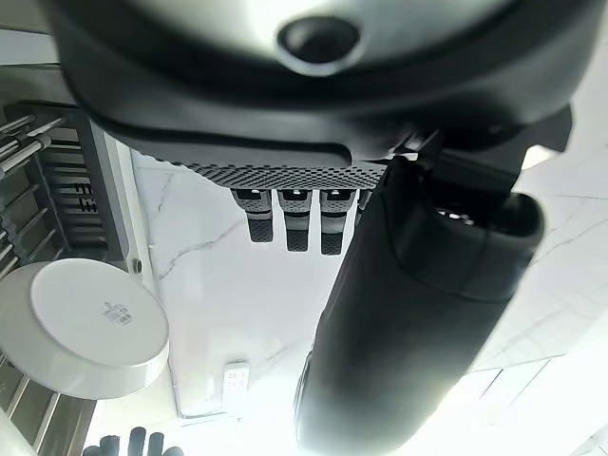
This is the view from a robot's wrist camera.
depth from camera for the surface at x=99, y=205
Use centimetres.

40.6

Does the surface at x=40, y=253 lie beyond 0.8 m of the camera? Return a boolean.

false

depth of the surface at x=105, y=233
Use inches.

16.7

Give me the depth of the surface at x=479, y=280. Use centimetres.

6.0

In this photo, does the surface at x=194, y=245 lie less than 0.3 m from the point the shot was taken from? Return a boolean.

false

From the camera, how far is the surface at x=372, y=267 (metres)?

0.069

